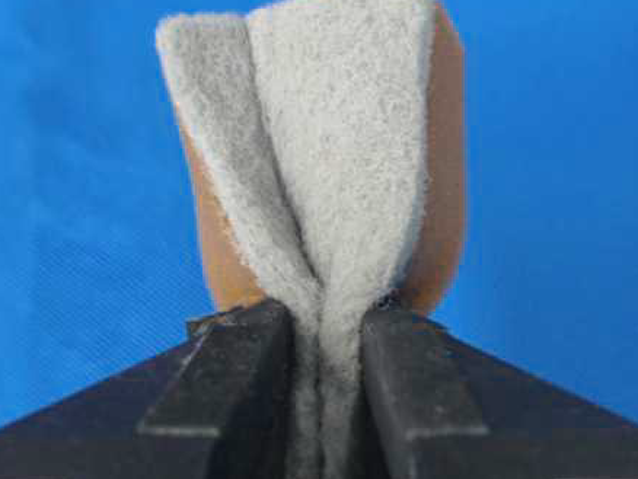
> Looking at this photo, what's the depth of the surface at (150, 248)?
Around 0.287 m.
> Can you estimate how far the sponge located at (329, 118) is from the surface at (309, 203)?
Around 0.014 m.
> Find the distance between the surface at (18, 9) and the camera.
Around 0.327 m.
